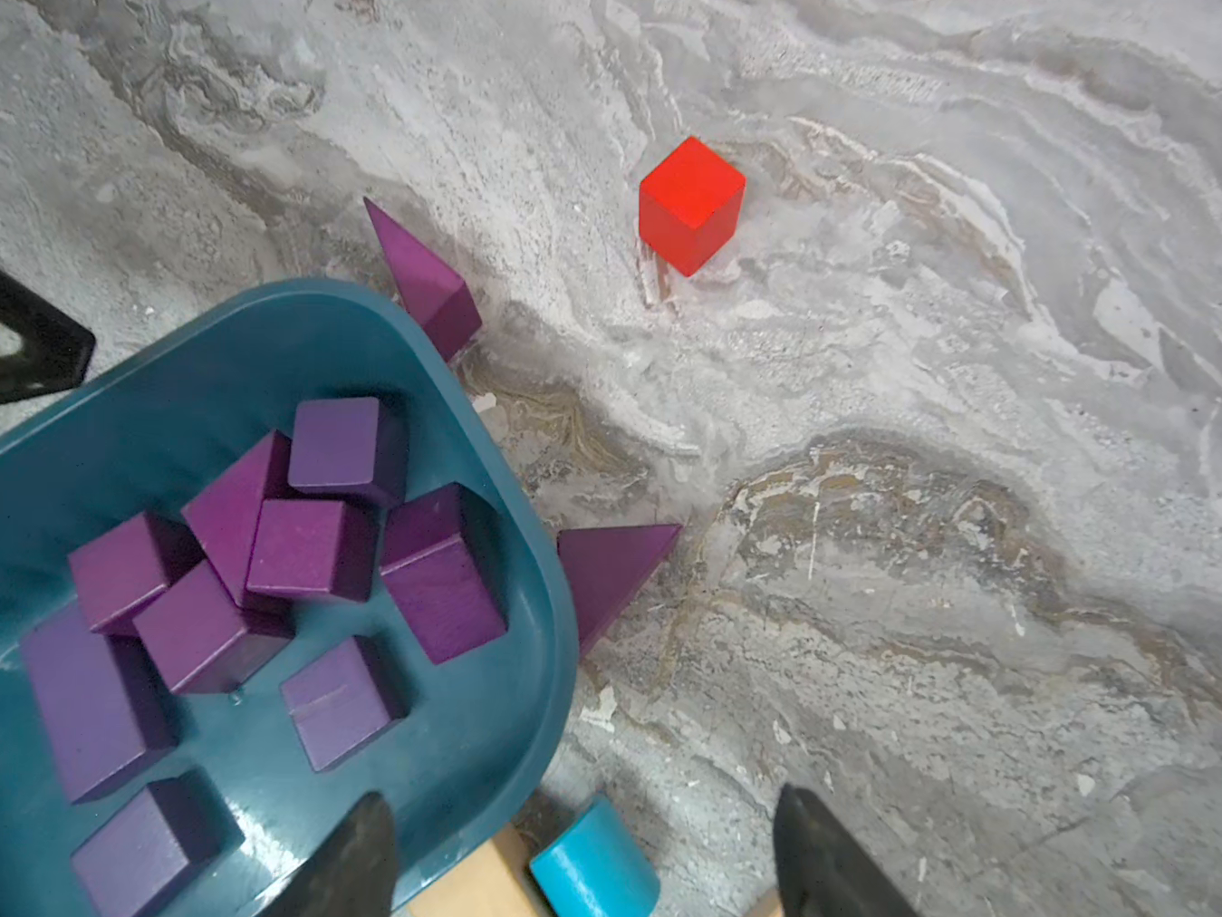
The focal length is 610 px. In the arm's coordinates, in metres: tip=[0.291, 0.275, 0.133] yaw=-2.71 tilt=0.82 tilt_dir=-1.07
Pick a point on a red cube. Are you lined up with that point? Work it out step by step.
Red cube: pixel (690, 191)
Going straight down, the gripper lands at: (622, 768)
Error right in the picture ≈ 0.030 m
Error up in the picture ≈ 0.192 m
Picture right, in the arm's axes = (cos(yaw), sin(yaw)) = (cos(-2.71), sin(-2.71)) = (-0.908, -0.418)
Picture up, in the arm's axes = (-sin(yaw), cos(yaw)) = (0.418, -0.908)
Move = error right * picture right + error up * picture up = 0.030 * (-0.908, -0.418) + 0.192 * (0.418, -0.908) = (0.053, -0.187) m
Goal = tip + move = (0.291, 0.275) + (0.053, -0.187) = (0.344, 0.088) m
Length of the move = sqrt(0.053^2 + (-0.187)^2) = 0.194 m
Lined up (within 0.02 m)? 0.194 >= 0.02, so no
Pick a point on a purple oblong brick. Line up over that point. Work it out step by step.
Purple oblong brick: pixel (110, 735)
Going straight down, the gripper lands at: (622, 768)
Error right in the picture ≈ -0.175 m
Error up in the picture ≈ 0.009 m
Picture right, in the arm's axes = (cos(yaw), sin(yaw)) = (cos(-2.71), sin(-2.71)) = (-0.908, -0.418)
Picture up, in the arm's axes = (-sin(yaw), cos(yaw)) = (0.418, -0.908)
Move = error right * picture right + error up * picture up = -0.175 * (-0.908, -0.418) + 0.009 * (0.418, -0.908) = (0.163, 0.065) m
Goal = tip + move = (0.291, 0.275) + (0.163, 0.065) = (0.454, 0.340) m
Length of the move = sqrt(0.163^2 + 0.065^2) = 0.175 m
Lined up before the move (within 0.02 m)? 0.175 >= 0.02, so no
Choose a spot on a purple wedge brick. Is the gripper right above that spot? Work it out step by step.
Purple wedge brick: pixel (213, 641)
Going straight down, the gripper lands at: (622, 768)
Error right in the picture ≈ -0.134 m
Error up in the picture ≈ 0.037 m
Picture right, in the arm's axes = (cos(yaw), sin(yaw)) = (cos(-2.71), sin(-2.71)) = (-0.908, -0.418)
Picture up, in the arm's axes = (-sin(yaw), cos(yaw)) = (0.418, -0.908)
Move = error right * picture right + error up * picture up = -0.134 * (-0.908, -0.418) + 0.037 * (0.418, -0.908) = (0.137, 0.022) m
Goal = tip + move = (0.291, 0.275) + (0.137, 0.022) = (0.428, 0.297) m
Length of the move = sqrt(0.137^2 + 0.022^2) = 0.139 m
Lined up (within 0.02 m)? 0.139 >= 0.02, so no
